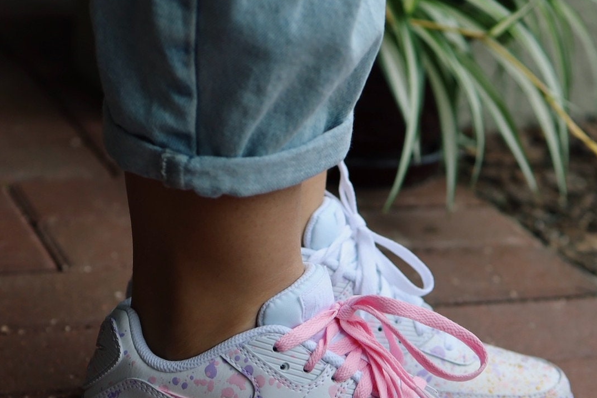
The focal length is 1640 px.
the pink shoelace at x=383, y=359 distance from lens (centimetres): 82.9
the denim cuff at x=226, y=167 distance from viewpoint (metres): 0.732
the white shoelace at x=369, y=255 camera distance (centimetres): 91.7
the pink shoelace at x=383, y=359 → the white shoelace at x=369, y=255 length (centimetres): 10.5
